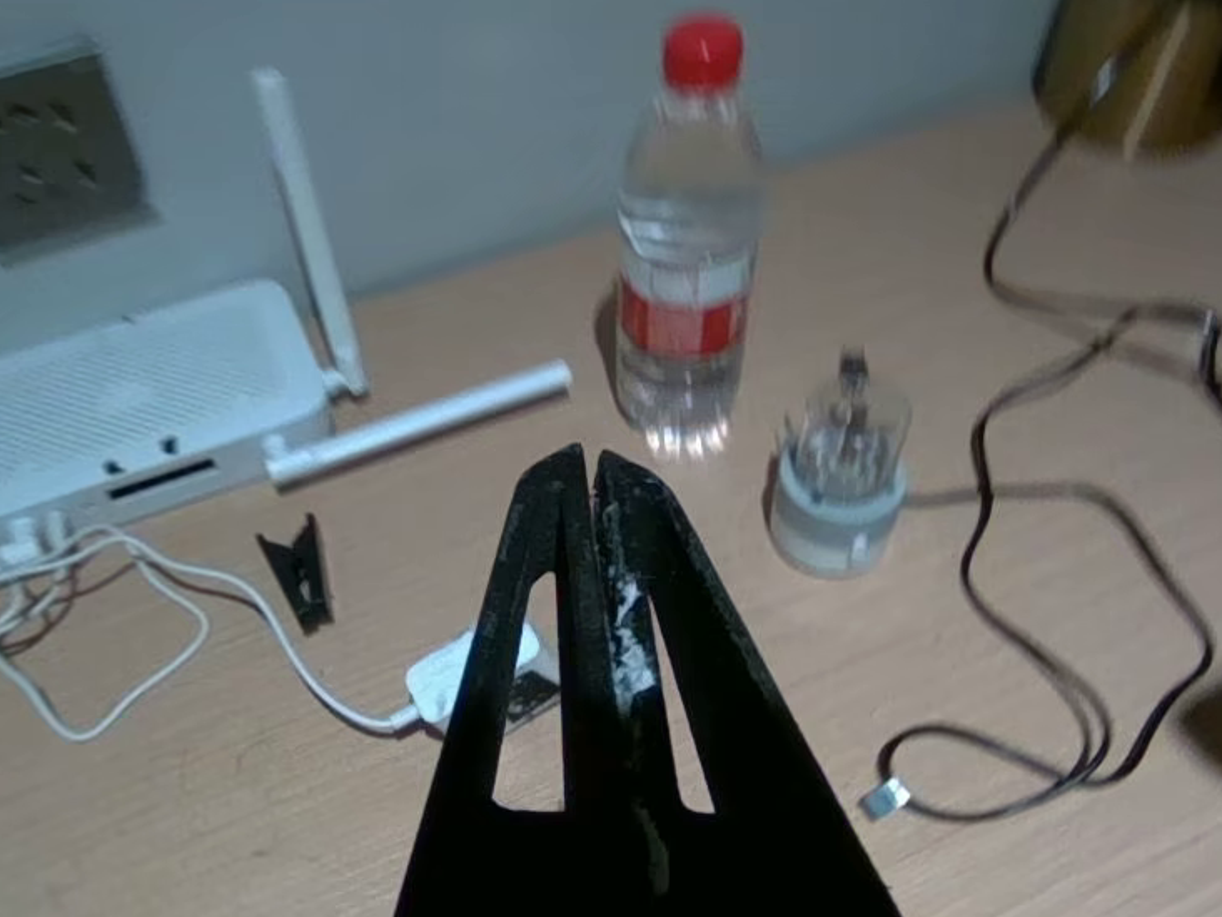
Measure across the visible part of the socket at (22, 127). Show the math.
Real size ≈ 9.3 cm
Opposite edges: (1, 60), (61, 244)
Apparent size = √((61 − 1)² + (244 − 60)²) = 194 px
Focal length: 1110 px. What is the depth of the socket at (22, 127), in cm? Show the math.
Depth = focal length × real size / apparent size = 1110 × 9.3 / 194 = 53.2 cm
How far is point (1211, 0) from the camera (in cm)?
63.3
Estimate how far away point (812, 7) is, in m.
0.62
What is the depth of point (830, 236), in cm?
67.1
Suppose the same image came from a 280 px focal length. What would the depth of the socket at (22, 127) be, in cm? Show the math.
Depth = focal length × real size / apparent size = 280 × 9.3 / 194 = 13.4 cm
